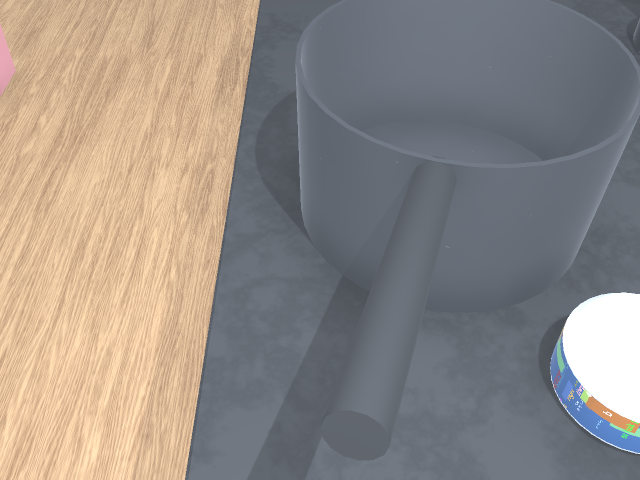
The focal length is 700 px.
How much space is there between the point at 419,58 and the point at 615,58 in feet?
0.460

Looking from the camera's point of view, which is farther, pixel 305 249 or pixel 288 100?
pixel 288 100

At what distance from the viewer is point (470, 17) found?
0.490 meters

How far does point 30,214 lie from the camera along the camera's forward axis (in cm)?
147.5

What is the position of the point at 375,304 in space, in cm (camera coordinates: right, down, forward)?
(2.0, 2.3, 25.2)

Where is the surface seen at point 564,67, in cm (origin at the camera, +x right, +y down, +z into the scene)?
(16.5, -11.7, 47.2)

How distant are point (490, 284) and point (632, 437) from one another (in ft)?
0.355

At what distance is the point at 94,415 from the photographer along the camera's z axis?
1144 mm

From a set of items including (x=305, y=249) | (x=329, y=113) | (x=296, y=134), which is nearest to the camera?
(x=329, y=113)

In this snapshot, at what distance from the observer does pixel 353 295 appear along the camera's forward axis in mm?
430

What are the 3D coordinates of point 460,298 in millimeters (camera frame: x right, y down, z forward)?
(83, 34, 412)

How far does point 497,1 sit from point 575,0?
281 mm

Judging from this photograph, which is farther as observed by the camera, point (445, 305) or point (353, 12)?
point (353, 12)

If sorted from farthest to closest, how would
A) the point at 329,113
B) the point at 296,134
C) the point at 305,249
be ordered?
the point at 296,134 > the point at 305,249 > the point at 329,113

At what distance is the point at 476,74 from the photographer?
51.8 cm

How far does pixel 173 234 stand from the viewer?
1441 mm

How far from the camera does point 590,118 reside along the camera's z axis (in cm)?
46.0

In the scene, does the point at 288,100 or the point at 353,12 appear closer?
the point at 353,12

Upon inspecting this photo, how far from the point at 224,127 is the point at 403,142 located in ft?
4.013

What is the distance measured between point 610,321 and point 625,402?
0.050m

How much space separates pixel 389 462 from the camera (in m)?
0.353

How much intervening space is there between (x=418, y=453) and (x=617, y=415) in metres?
0.099

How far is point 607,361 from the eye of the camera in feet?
1.168
